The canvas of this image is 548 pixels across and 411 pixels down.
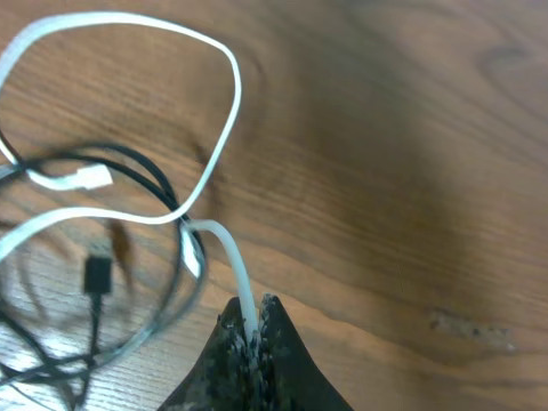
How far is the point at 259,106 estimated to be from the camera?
0.852 feet

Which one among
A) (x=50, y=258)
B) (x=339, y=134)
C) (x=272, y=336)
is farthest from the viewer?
(x=339, y=134)

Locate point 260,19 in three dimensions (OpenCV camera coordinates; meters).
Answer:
(-0.010, -0.133, 0.265)

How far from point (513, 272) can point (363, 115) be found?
18.1cm

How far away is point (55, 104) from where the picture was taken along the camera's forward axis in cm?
21.9

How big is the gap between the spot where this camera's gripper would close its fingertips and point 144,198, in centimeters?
16.2

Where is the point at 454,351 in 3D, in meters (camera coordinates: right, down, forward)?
(0.139, 0.112, 0.295)

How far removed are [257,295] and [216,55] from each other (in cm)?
16.7

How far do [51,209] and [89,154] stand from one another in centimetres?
4.0

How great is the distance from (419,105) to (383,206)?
88 millimetres

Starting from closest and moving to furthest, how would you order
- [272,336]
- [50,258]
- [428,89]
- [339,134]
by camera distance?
[272,336], [50,258], [339,134], [428,89]

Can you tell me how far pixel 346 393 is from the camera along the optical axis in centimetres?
26.6

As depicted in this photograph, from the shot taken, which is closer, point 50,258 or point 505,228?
point 50,258

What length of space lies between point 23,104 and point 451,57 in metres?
0.32

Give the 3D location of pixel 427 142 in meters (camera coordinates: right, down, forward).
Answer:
(0.120, -0.050, 0.300)

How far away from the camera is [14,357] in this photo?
0.670ft

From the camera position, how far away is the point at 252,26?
0.26 m

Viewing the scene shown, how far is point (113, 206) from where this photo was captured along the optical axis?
226 millimetres

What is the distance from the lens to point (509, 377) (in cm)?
30.9

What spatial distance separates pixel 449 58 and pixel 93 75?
0.902 ft

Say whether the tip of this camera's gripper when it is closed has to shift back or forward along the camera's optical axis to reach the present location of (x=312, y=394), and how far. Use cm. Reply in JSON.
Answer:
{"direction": "back", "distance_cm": 4.0}

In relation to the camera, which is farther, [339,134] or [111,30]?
[339,134]

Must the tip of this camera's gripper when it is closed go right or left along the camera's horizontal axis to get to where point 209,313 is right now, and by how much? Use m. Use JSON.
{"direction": "left", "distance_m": 0.035}

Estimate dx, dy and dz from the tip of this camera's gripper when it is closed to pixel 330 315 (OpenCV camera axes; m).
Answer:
(0.047, 0.044, 0.171)

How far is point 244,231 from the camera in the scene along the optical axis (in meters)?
0.25

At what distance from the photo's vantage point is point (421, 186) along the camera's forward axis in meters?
0.30

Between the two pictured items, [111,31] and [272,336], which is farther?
[111,31]
